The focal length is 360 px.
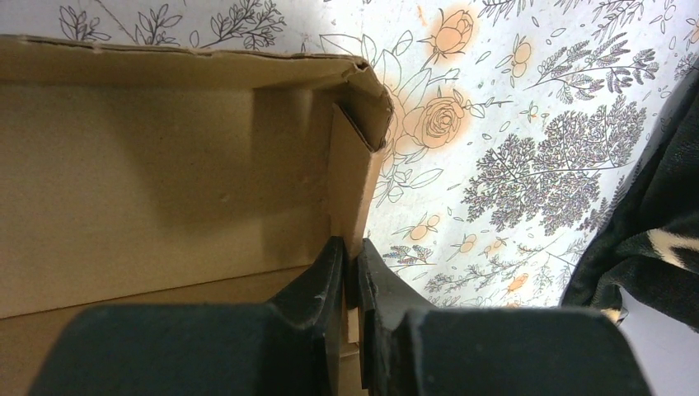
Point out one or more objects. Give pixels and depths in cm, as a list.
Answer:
- upright cardboard wall (350,177): 12.7 cm

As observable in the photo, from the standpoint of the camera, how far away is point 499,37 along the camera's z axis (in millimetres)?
162

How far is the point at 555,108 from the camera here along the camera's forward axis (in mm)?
203

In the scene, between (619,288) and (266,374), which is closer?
(266,374)

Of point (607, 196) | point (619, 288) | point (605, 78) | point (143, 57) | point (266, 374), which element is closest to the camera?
point (266, 374)

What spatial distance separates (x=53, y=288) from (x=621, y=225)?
1.240ft

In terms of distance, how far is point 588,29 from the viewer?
0.598 ft

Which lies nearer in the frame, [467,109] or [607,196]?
[467,109]

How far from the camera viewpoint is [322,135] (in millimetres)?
147

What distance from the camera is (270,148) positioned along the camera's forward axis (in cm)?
14.1

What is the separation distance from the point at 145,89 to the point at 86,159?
32 millimetres

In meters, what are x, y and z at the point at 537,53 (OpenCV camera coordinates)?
(0.092, -0.074, 0.176)

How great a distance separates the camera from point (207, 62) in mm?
95

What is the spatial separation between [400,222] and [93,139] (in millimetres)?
143

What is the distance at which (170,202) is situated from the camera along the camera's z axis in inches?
5.39

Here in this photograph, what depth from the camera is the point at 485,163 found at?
20.3 centimetres

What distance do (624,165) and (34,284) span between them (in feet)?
1.177

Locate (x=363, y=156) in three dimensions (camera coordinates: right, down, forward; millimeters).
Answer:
(3, -14, 109)
